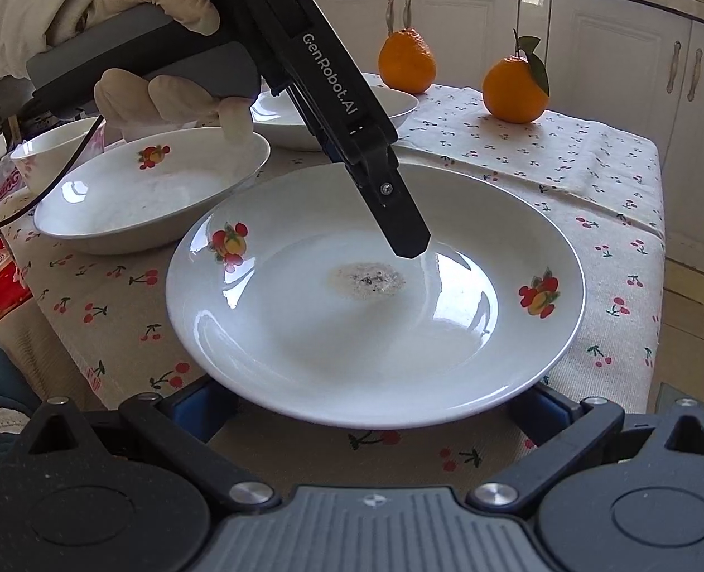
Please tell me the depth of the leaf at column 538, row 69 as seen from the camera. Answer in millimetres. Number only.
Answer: 379
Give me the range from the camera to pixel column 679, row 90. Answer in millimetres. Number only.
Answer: 705
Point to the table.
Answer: column 600, row 160
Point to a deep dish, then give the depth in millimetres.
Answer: column 149, row 184, 307 millimeters
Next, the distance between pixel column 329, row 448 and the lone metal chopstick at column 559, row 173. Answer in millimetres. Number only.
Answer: can't see any lone metal chopstick
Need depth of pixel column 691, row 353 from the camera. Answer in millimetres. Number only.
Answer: 799
